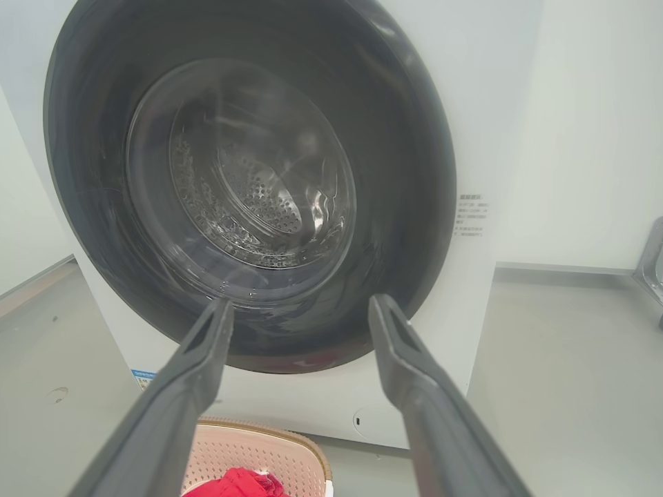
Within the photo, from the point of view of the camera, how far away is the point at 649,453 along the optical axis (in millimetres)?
510

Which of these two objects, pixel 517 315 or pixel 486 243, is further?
pixel 517 315

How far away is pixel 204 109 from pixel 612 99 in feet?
2.594

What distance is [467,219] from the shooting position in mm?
337

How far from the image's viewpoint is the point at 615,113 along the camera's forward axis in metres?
0.736

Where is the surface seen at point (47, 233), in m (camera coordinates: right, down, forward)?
(-0.924, -0.053, 1.010)

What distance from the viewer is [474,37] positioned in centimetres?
27.4

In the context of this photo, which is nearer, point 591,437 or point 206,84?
point 206,84

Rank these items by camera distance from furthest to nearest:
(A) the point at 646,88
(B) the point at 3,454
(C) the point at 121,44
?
1. (A) the point at 646,88
2. (B) the point at 3,454
3. (C) the point at 121,44

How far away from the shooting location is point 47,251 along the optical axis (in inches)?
39.92

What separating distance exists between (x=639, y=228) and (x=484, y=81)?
0.823m

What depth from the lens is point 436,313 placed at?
38.9 centimetres

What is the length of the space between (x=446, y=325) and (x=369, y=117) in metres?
0.242

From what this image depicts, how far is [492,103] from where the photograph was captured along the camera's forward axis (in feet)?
0.959

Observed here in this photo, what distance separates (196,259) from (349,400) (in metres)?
0.311

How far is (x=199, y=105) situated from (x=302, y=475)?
1.631ft

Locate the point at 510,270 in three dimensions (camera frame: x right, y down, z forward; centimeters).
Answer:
(46.5, 6.1, 93.3)

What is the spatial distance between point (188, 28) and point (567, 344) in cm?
85.1

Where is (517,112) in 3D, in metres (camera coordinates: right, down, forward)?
(0.148, -0.108, 0.292)

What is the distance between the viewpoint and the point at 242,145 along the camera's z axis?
415mm

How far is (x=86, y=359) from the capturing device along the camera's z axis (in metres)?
0.717

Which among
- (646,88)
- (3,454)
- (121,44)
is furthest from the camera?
(646,88)

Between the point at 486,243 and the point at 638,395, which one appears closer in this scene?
the point at 486,243
